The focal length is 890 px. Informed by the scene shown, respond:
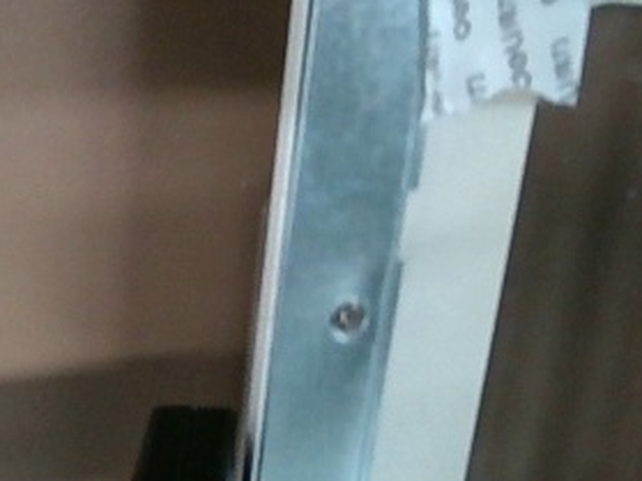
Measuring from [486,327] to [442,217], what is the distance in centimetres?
2.4

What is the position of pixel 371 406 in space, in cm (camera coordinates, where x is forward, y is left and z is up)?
(14.4, -0.8, -2.6)

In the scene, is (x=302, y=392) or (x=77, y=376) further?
(x=77, y=376)

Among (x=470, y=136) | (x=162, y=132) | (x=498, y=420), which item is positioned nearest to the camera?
(x=470, y=136)

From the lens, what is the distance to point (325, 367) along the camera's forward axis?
13.8 centimetres

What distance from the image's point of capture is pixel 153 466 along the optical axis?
131 millimetres

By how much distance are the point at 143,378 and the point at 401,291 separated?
0.197ft

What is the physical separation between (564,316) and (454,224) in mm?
49

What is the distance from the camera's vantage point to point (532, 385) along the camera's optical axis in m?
0.182

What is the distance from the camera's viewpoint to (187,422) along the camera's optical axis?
14.5cm

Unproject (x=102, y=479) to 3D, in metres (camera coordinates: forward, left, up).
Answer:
(0.179, 0.044, -0.047)

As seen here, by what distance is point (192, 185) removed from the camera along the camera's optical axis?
0.536 feet

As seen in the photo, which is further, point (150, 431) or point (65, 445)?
point (65, 445)

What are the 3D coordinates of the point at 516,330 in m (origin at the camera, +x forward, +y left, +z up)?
(0.177, -0.037, -0.017)

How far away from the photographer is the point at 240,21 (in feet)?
0.511

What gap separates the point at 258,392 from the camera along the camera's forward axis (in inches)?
5.41

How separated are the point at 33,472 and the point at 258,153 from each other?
7.5 centimetres

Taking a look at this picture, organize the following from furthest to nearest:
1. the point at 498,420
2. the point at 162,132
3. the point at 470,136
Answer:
the point at 498,420
the point at 162,132
the point at 470,136

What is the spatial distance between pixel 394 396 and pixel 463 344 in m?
0.015

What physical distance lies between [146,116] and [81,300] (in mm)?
37

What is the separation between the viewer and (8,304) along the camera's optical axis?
0.159 m

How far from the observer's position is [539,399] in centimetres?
18.4

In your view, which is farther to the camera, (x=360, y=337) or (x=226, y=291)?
(x=226, y=291)
